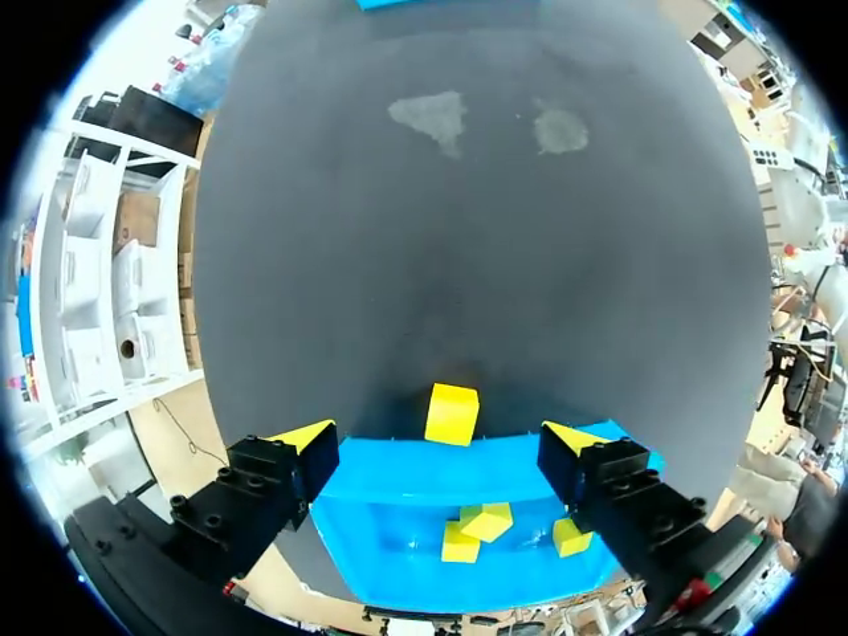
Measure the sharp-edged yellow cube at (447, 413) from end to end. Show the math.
Actual size ≈ 3.0 cm
Edges: (428, 411), (475, 418)
Apparent size = √((475 - 428)² + (418 - 411)²) = 48 px
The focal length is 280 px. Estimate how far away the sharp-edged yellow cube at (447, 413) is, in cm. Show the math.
Distance from the camera = focal length × actual size / apparent size = 280 × 3.0 / 48 = 17.5 cm
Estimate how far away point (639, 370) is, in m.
0.181
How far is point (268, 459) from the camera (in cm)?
6.3
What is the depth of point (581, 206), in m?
0.171
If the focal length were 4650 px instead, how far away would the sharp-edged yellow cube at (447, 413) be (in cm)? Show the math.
Distance from the camera = focal length × actual size / apparent size = 4650 × 3.0 / 48 = 290.6 cm
